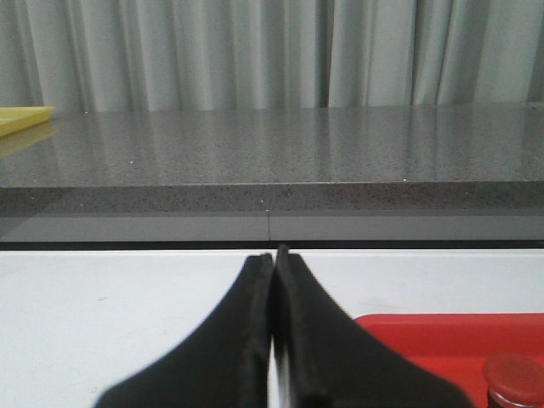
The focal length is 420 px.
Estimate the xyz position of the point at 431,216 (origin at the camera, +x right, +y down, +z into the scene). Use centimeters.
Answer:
(21.0, 4.1, 55.3)

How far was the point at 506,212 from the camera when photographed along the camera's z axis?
0.532 metres

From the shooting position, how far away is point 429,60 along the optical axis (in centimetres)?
106.1

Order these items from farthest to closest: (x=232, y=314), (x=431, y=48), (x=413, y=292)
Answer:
(x=431, y=48), (x=413, y=292), (x=232, y=314)

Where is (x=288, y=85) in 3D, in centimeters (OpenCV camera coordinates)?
(4.3, -27.0, 113.1)

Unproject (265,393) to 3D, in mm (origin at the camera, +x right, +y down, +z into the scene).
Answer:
(-1, 39, 78)

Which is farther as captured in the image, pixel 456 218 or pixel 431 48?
pixel 431 48

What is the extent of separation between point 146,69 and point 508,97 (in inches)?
37.61

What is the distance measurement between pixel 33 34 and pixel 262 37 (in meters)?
0.592

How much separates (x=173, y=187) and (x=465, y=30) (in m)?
0.877

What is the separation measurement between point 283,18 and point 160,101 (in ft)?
1.302

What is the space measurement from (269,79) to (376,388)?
3.570 feet

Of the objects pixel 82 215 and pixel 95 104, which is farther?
pixel 95 104

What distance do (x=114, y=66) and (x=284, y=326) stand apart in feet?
3.871

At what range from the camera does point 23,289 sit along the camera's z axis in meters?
0.507

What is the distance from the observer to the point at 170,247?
1.970 feet

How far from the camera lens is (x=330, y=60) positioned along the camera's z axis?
3.561 feet

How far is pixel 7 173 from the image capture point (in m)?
0.638

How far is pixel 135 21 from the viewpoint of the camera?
3.549 feet

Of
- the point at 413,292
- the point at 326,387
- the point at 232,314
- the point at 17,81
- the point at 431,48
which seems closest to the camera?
the point at 326,387

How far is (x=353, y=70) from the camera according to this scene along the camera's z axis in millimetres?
1105

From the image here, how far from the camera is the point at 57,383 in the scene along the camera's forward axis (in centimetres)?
36.5

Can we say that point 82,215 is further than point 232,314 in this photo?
Yes
